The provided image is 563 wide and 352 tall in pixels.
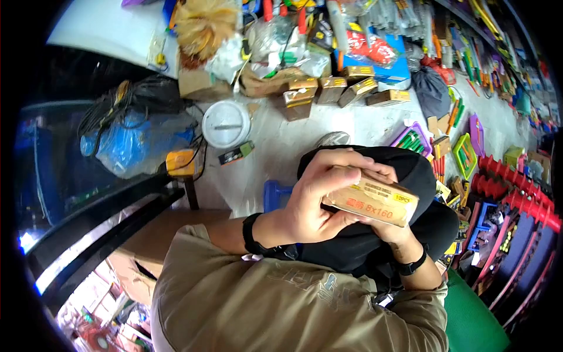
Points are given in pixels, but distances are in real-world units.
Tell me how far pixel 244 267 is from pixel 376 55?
2.607 feet

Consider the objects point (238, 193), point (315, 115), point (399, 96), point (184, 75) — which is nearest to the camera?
point (184, 75)

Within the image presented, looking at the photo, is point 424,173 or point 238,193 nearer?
point 424,173

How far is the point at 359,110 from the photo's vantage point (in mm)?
760

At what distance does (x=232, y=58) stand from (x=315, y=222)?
0.56m

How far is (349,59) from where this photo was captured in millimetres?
580

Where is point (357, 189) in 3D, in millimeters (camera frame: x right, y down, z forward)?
(56, 14, 147)

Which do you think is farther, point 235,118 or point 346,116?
point 346,116

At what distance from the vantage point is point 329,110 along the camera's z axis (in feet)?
2.48

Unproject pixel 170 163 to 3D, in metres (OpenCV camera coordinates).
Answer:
(-0.548, -0.048, 0.691)

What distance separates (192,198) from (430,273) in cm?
97.5

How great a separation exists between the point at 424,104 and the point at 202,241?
1.09 meters

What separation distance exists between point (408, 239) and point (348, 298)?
15.0cm

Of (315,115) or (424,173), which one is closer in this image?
(424,173)

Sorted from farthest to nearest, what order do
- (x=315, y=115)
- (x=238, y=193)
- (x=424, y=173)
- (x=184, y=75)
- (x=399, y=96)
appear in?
(x=238, y=193), (x=315, y=115), (x=399, y=96), (x=184, y=75), (x=424, y=173)

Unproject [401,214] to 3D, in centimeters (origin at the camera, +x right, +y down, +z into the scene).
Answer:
(10.1, 3.8, 14.1)

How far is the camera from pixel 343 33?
471 mm

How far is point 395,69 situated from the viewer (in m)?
0.56

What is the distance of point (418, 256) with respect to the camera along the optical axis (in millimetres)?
257

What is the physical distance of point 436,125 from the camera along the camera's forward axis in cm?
75.1

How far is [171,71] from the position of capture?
1.835ft

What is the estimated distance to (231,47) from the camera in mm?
456

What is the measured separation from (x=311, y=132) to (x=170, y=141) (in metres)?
0.57
